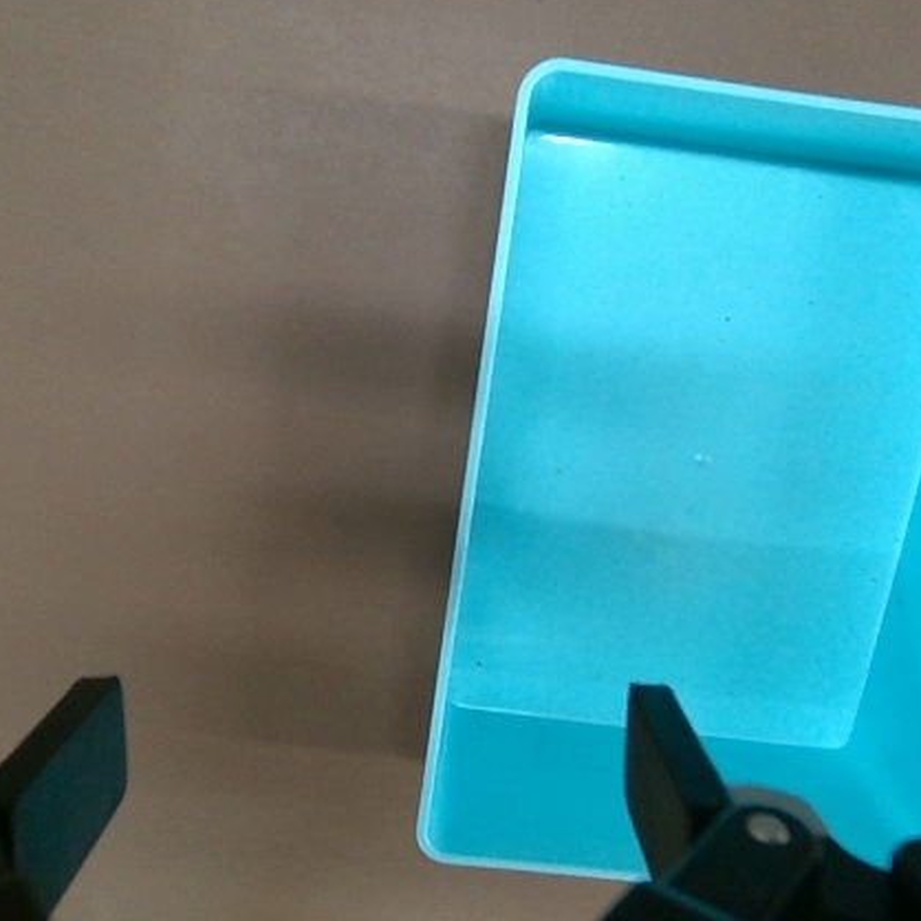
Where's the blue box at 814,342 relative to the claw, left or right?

Right.

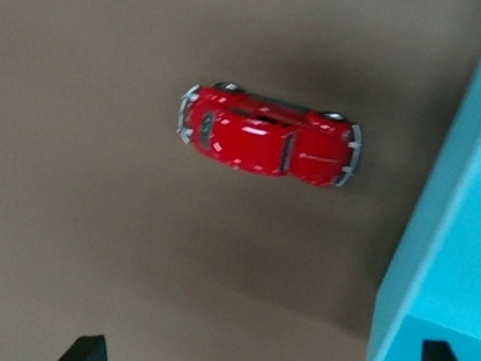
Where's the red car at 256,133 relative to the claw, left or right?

Left.

